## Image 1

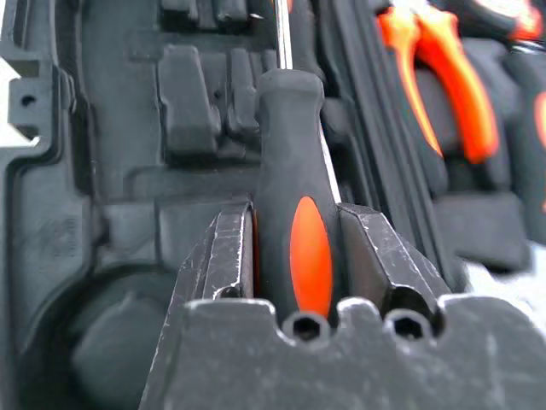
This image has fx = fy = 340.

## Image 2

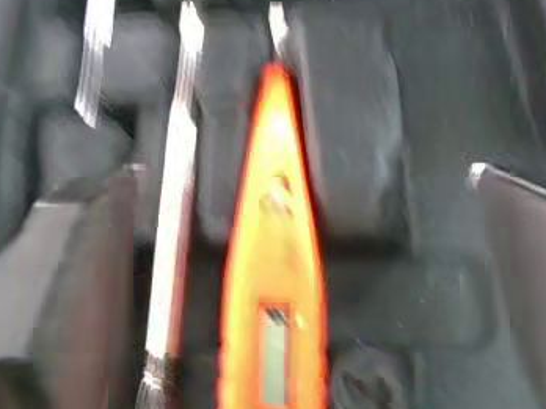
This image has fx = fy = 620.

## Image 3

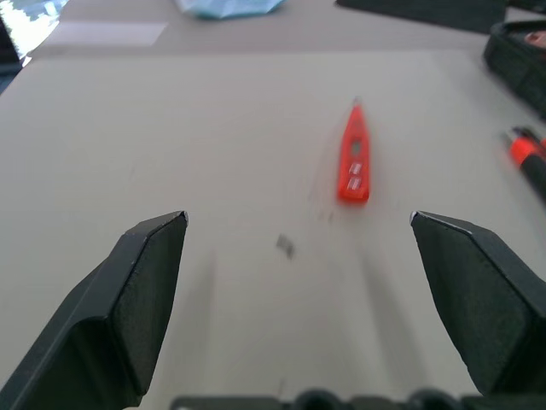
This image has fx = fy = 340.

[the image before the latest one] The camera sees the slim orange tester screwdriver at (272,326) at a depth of 4 in.
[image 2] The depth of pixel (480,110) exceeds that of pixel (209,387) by 1 in.
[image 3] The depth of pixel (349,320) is 6 in.
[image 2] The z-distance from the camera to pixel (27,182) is 5 in.
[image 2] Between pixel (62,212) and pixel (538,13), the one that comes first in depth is pixel (62,212).
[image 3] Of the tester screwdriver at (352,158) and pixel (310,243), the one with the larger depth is the tester screwdriver at (352,158).
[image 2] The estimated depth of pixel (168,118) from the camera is 5 in.
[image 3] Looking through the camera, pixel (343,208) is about 7 in away.
